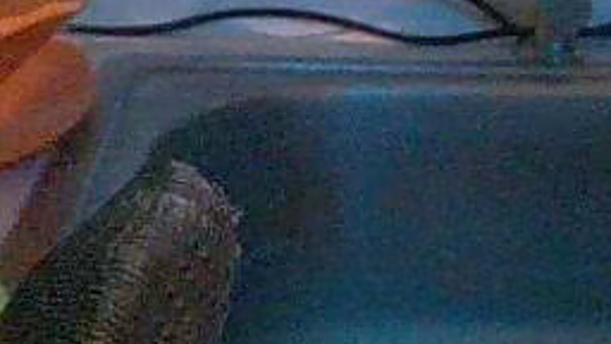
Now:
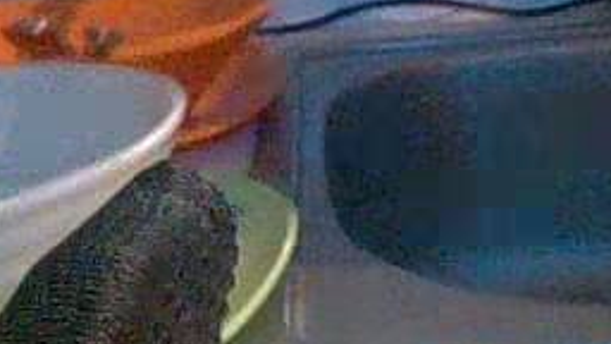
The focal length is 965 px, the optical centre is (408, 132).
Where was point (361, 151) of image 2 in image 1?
hidden
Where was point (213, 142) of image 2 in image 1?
out of view
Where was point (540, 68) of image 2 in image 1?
[428, 109]
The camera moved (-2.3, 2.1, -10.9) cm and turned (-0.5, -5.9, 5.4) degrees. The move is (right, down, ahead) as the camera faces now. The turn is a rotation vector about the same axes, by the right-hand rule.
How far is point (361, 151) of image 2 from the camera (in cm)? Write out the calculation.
In image 1: hidden, so can't triangulate
Estimated depth ≈ 56.4 cm
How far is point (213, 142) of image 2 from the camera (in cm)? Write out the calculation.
In image 1: out of view, so can't triangulate
Estimated depth ≈ 48.2 cm
